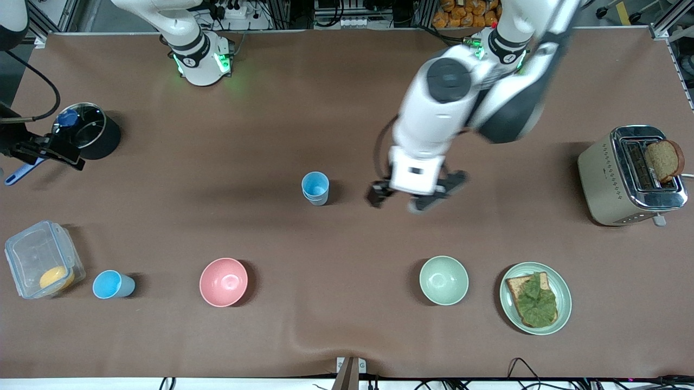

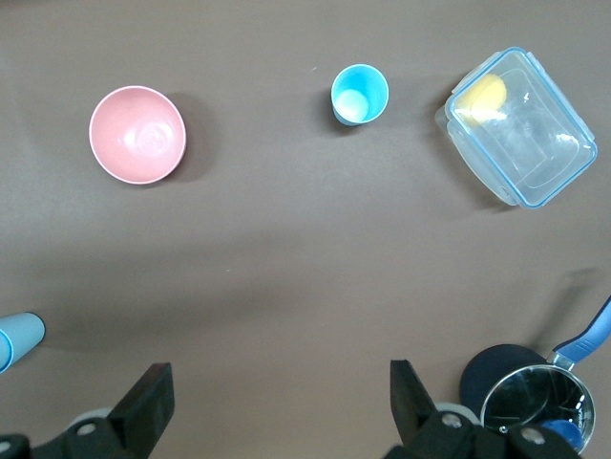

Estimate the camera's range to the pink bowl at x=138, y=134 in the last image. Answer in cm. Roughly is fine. 55 cm
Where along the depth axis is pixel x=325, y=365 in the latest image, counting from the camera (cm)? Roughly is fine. 61 cm
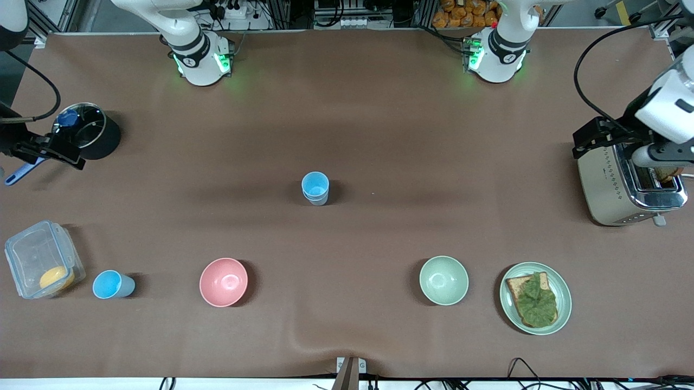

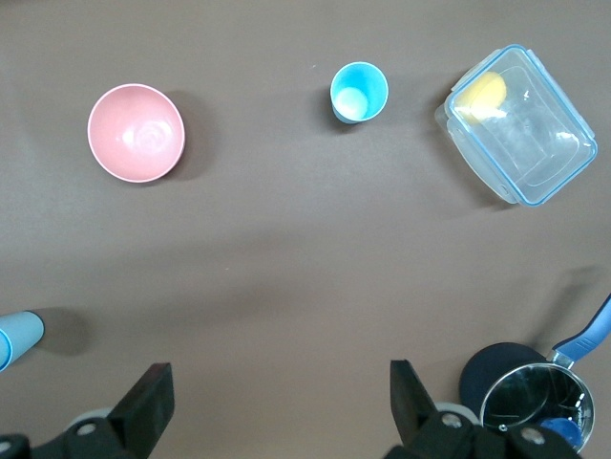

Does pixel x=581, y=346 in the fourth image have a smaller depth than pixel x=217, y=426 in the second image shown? yes
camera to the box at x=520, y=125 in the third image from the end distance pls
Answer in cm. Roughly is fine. 53 cm
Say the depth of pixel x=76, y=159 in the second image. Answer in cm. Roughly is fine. 57 cm
